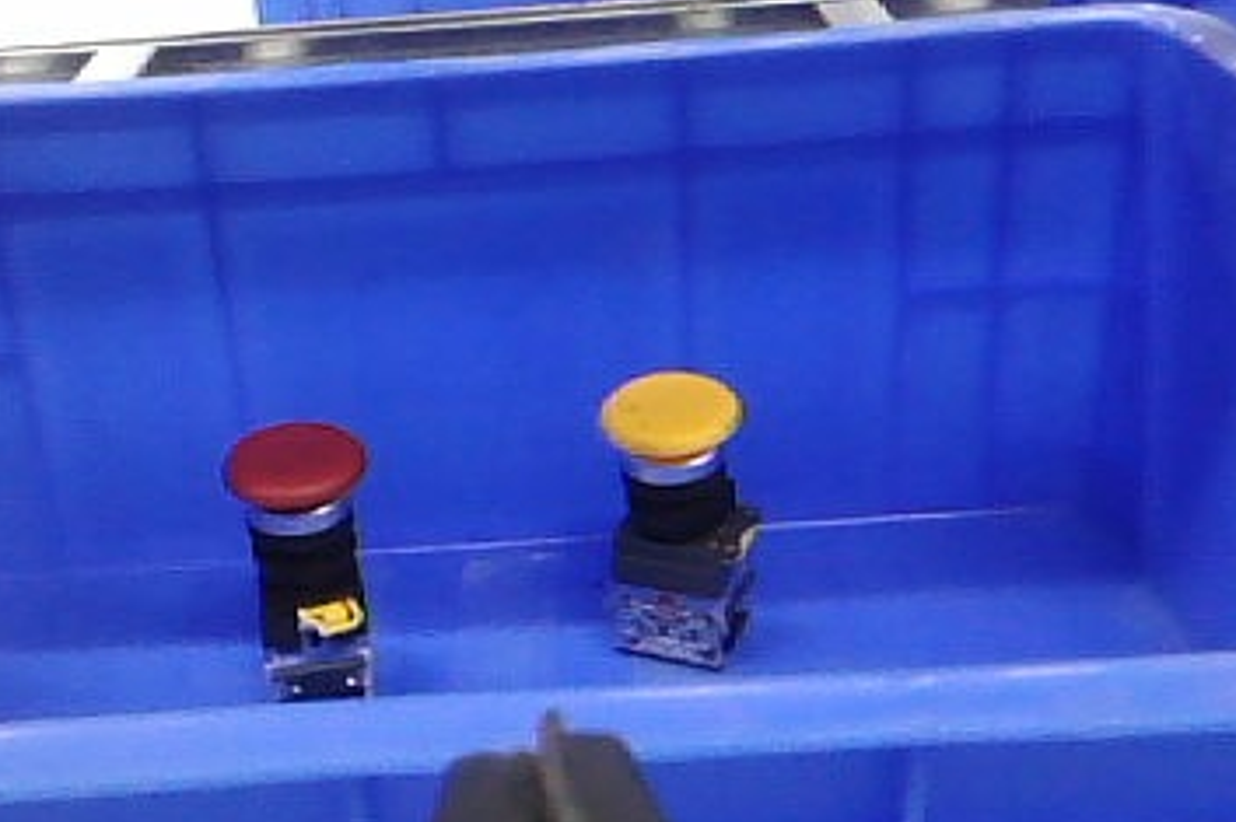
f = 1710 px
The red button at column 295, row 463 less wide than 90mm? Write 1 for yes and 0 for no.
1

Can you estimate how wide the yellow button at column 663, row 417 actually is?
The true width of the yellow button at column 663, row 417 is 38mm.

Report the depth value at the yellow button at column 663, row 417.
Measured from the camera, the yellow button at column 663, row 417 is 457mm away.

